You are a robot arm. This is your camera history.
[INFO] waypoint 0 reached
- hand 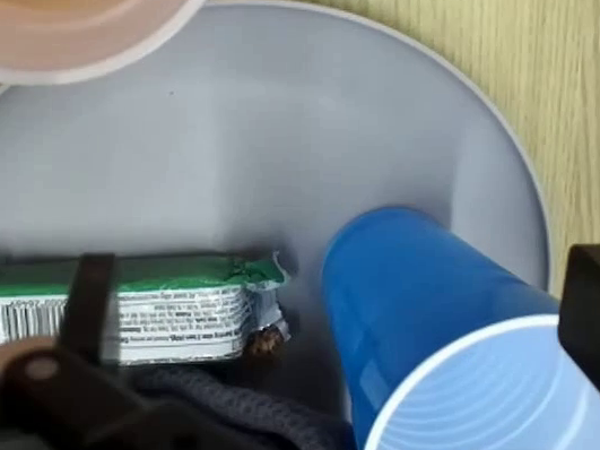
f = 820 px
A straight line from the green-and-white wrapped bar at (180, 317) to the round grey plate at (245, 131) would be eight centimetres long.
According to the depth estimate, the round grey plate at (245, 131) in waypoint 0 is thirty-two centimetres from the camera.
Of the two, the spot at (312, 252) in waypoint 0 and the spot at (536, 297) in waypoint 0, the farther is the spot at (312, 252) in waypoint 0.
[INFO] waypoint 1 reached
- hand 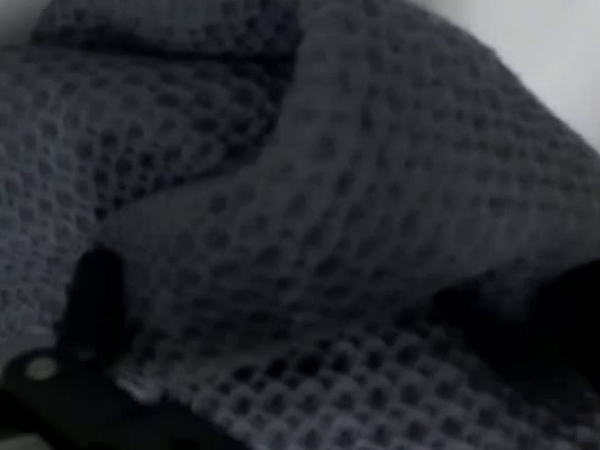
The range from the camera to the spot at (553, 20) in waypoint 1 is twenty-one centimetres.
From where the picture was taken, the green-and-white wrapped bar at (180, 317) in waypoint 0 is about thirty-two centimetres away.
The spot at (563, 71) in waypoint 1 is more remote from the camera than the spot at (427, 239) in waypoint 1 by nine centimetres.
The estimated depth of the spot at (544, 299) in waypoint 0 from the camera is twenty-five centimetres.
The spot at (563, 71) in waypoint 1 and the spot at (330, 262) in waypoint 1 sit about twelve centimetres from each other.
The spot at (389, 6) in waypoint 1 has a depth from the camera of thirteen centimetres.
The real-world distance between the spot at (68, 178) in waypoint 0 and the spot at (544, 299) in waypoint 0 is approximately seventeen centimetres.
